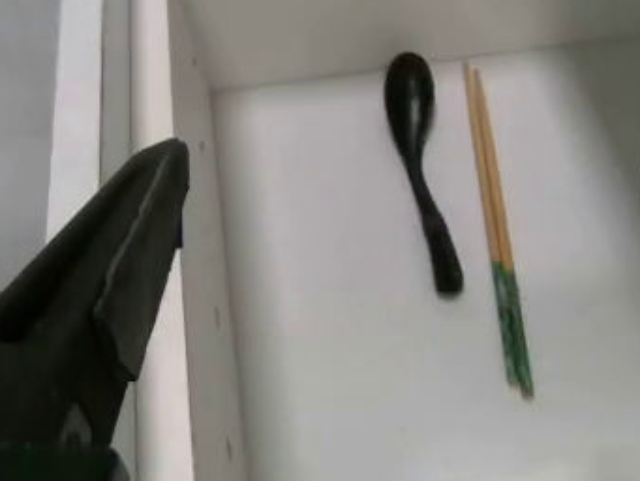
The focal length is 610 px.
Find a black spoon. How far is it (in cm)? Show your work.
Position in the image: (410, 77)
Edge pixels: (403, 55), (440, 293)
Size in pixels = sqrt((440 - 403)^2 + (293 - 55)^2) = 241 px
Actual size ≈ 16.1 cm
Distance from the camera = focal length * actual size / size in pixels = 610 * 16.1 / 241 = 40.8 cm
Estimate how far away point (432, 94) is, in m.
0.420
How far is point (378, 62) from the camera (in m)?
0.426
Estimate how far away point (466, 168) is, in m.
0.411
